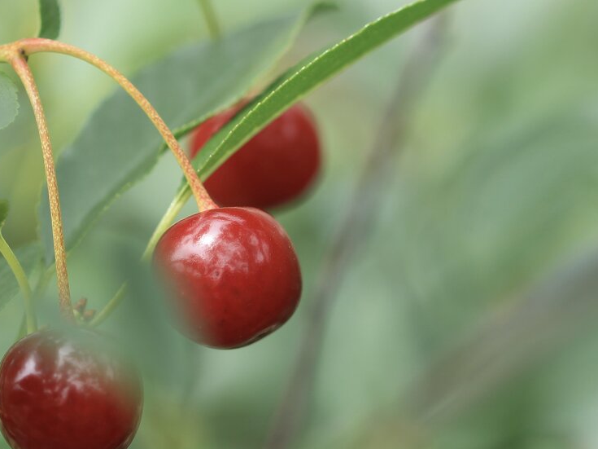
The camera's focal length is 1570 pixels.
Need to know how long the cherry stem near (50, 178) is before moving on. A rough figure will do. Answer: 3 centimetres
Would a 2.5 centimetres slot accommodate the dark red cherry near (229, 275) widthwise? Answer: yes
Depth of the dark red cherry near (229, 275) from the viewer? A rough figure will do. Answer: 16 centimetres
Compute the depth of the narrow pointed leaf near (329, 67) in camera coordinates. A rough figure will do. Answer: 17 centimetres
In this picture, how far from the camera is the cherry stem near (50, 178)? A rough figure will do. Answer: 15 centimetres
